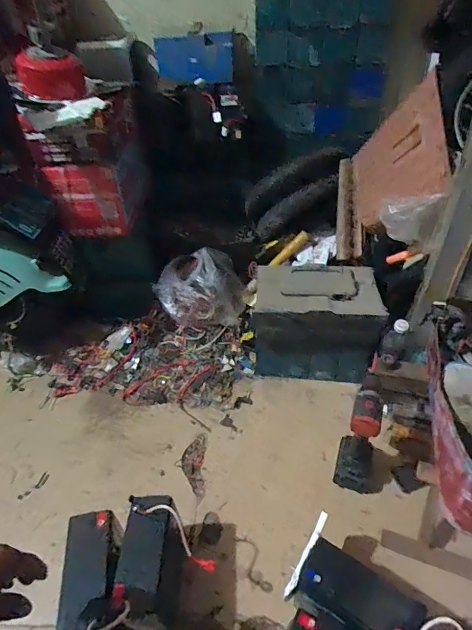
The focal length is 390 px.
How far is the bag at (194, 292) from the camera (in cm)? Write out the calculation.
Edges: (154, 288), (246, 288)
Physical size ≈ 28.5 cm
Size in the image = 246 - 154 = 92 px
Depth = focal length · physical size / size in the image = 390 · 28.5 / 92 = 120.8 cm
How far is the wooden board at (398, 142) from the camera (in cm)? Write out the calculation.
Edges: (434, 70), (364, 227)
Physical size ≈ 41.8 cm
Size in the image = √((434 - 364)² + (227 - 70)²) = 172 px
Depth = focal length · physical size / size in the image = 390 · 41.8 / 172 = 94.8 cm
